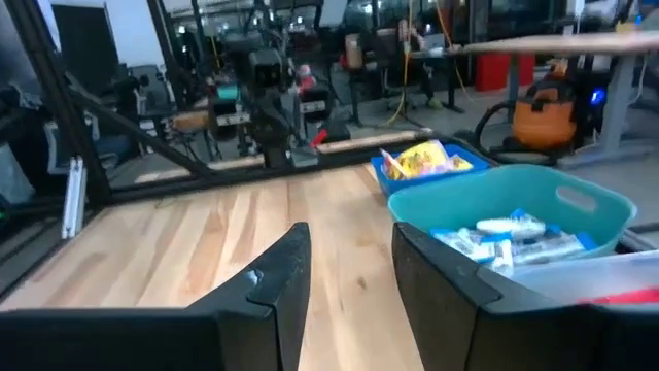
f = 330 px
Question: From the camera's point of view, is pixel [547, 153] or pixel [477, 313] farther away?
Answer: Pixel [547, 153].

Question: How far back from the lens is pixel [624, 180], in feet?
Answer: Approximately 7.1 ft.

Question: how far away is pixel [142, 271] from pixel [477, 313]
[feet]
Answer: Approximately 1.6 ft.

Question: Depth reading at pixel [518, 83], in feet?
Answer: Approximately 10.5 ft.

Question: What's the distance to pixel [122, 55] from the camera position, in feet?
Answer: Approximately 10.0 ft.

